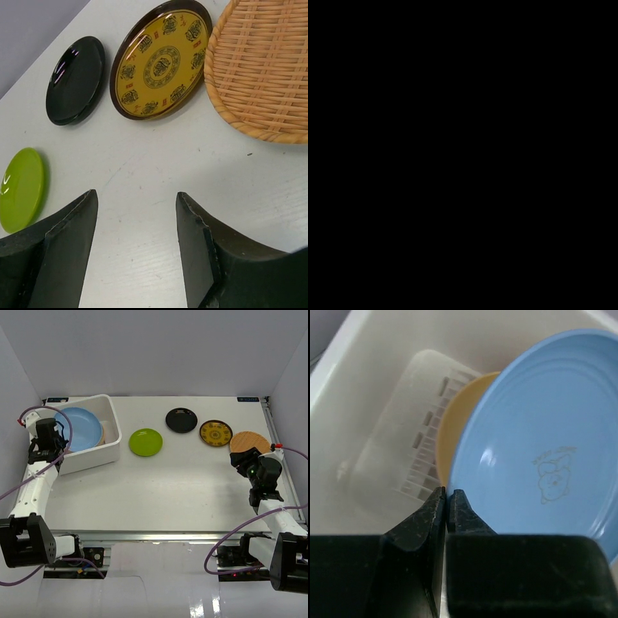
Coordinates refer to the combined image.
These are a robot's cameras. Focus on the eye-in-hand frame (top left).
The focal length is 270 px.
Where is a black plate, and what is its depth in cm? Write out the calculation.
Pixel: (73, 80)
Opposite edges: (60, 125), (93, 37)
Span in the image = √((93 - 60)² + (125 - 37)²) = 94 px
True span ≈ 14.6 cm
Depth = focal length · true span / span in the image = 270 · 14.6 / 94 = 41.9 cm
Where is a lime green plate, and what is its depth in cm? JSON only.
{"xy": [20, 188], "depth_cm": 48.5}
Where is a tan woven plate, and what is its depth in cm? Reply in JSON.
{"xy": [291, 68], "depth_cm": 21.7}
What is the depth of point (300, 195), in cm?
20.1
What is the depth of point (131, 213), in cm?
30.6
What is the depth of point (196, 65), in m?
0.29
